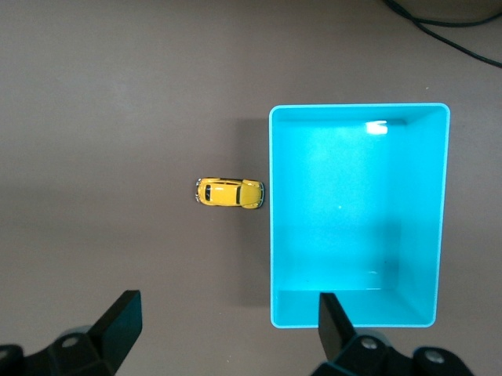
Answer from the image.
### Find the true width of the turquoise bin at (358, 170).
Close to 0.256 metres.

